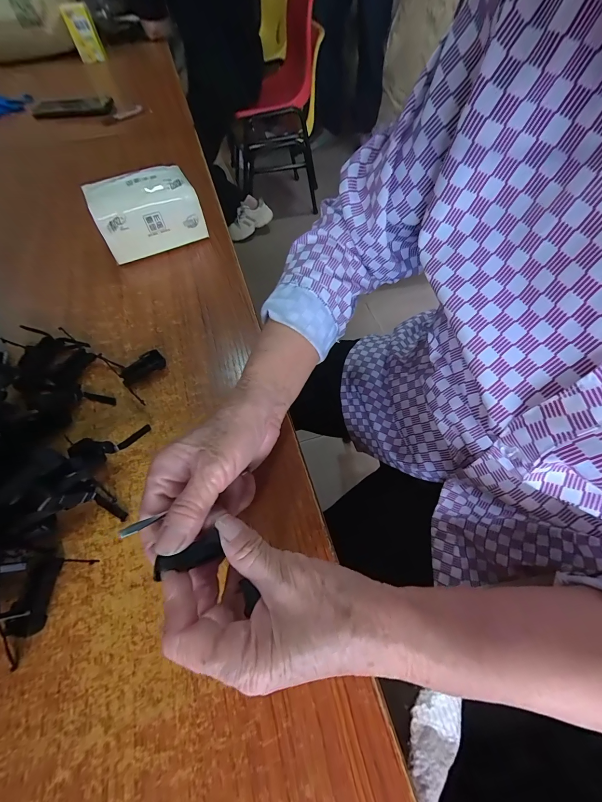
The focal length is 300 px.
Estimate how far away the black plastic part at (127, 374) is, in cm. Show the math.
Endpoints: (98, 354), (145, 405)
Real size ≈ 7.6 cm
Size in pixels = √((145 − 98)² + (405 − 354)²) = 69 px
Distance = focal length × real size ÷ size in pixels = 300 × 7.6 ÷ 69 = 33.0 cm
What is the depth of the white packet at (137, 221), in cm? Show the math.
Endpoints: (97, 226), (197, 196)
Real size ≈ 14.8 cm
Size in pixels = √((197 − 97)² + (226 − 196)²) = 104 px
Distance = focal length × real size ÷ size in pixels = 300 × 14.8 ÷ 104 = 42.7 cm
